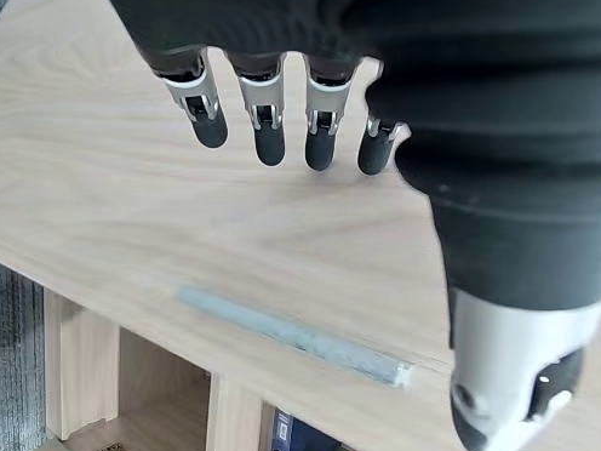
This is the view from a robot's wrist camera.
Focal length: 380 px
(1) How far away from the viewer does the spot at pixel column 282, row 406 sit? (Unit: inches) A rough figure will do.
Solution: 7 inches
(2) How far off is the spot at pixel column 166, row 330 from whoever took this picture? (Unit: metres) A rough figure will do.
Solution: 0.22 metres
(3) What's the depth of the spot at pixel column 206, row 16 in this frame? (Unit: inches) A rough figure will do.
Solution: 3 inches
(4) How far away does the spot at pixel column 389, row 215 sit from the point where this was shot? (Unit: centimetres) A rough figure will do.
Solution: 17 centimetres
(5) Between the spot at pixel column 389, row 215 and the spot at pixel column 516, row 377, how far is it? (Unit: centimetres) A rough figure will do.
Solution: 10 centimetres
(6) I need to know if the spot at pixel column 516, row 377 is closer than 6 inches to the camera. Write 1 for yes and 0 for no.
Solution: 1
